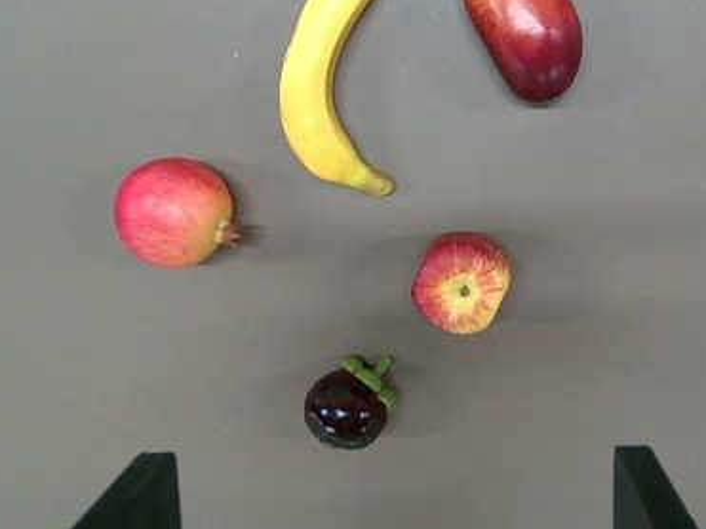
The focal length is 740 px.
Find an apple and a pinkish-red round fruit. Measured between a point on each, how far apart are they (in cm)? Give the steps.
Apple: at (465, 274), depth ≈ 49.7 cm
Pinkish-red round fruit: at (172, 212), depth ≈ 49.0 cm
Gap across the image ≈ 20.0 cm
Depth gap = 49.7 − 49.0 = 0.7 cm
Straight-line distance = √(gap across the image² + depth gap²) = √(20.0² + 0.7²) = 20.0 cm
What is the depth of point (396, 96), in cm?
53.7
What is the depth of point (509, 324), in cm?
56.4
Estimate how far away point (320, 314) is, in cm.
56.8
